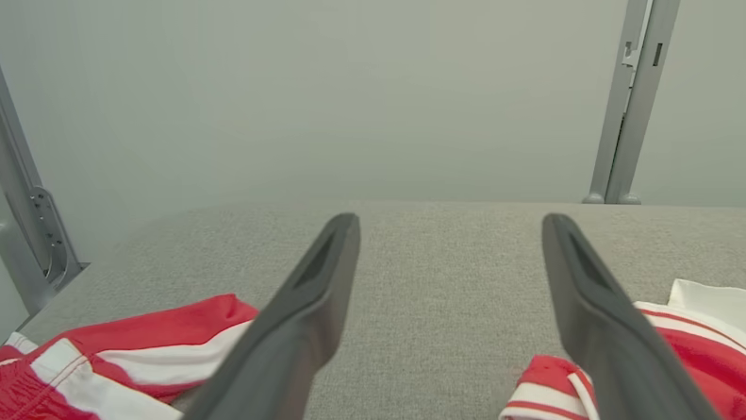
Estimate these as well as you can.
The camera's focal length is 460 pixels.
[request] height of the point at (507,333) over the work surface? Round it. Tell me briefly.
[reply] Relative to the work surface, the height of the point at (507,333) is 0.00 m.
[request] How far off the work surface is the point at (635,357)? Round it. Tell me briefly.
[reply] Measured up from the work surface, the point at (635,357) is at 0.18 m.
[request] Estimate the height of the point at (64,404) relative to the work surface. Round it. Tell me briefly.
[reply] The point at (64,404) is 0.03 m above the work surface.
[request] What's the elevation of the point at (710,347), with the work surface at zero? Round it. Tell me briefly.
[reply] Relative to the work surface, the height of the point at (710,347) is 0.05 m.
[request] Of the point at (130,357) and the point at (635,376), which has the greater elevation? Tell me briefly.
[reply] The one that's higher is the point at (635,376).
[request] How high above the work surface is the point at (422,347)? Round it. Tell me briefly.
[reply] The point at (422,347) is 0.00 m above the work surface.
